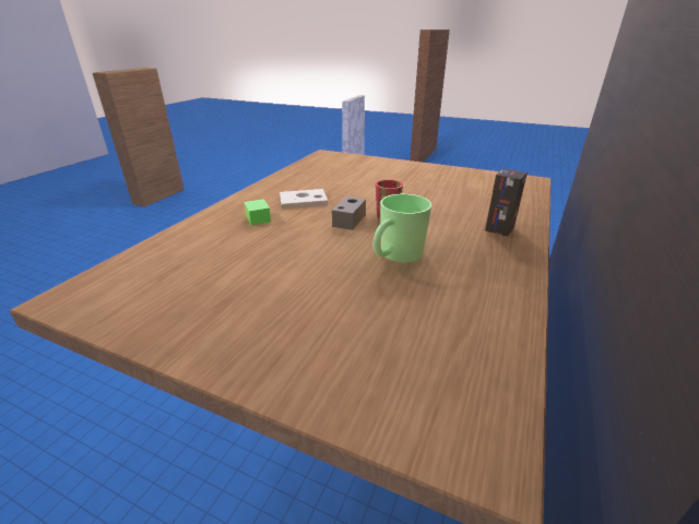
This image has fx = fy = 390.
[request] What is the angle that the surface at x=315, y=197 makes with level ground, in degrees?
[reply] 3 degrees
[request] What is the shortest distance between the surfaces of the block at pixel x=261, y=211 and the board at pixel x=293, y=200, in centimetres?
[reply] 3.4 cm
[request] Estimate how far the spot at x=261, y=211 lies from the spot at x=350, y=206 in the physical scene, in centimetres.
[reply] 15.9 cm
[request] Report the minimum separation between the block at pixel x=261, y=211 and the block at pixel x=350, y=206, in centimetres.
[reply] 11.4 cm
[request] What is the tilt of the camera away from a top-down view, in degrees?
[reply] 59 degrees
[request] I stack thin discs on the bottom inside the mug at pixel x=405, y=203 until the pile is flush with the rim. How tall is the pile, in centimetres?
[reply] 7.7 cm
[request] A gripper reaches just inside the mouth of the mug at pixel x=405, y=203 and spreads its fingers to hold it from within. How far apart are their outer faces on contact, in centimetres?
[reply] 7.1 cm
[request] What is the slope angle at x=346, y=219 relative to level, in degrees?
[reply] 90 degrees
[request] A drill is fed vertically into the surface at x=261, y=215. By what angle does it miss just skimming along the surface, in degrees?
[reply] 1 degree
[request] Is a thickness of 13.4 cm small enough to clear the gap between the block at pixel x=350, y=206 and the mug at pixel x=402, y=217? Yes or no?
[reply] no
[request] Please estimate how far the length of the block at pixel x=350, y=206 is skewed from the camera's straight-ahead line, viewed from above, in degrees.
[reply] 21 degrees
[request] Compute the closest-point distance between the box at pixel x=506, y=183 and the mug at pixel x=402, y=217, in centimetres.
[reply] 13.3 cm
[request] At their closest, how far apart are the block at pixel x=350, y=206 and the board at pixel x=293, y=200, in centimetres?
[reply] 4.9 cm
